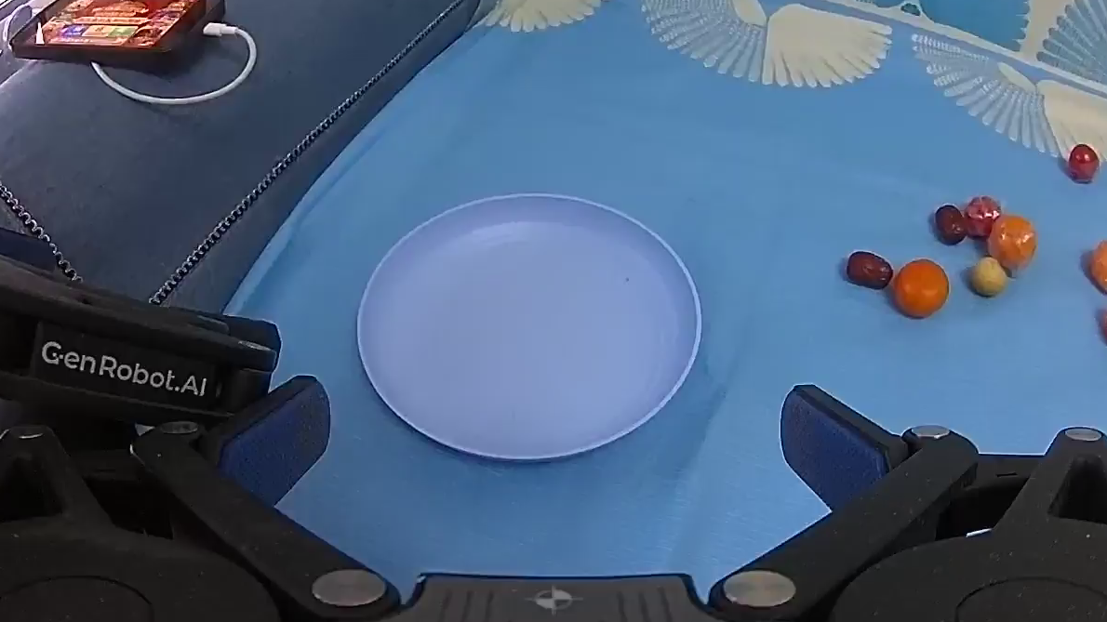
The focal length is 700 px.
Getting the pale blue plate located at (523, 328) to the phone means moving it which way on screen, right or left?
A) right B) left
B) left
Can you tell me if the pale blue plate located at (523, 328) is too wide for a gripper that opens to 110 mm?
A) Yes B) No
A) Yes
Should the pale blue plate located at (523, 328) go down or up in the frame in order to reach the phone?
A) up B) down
A) up
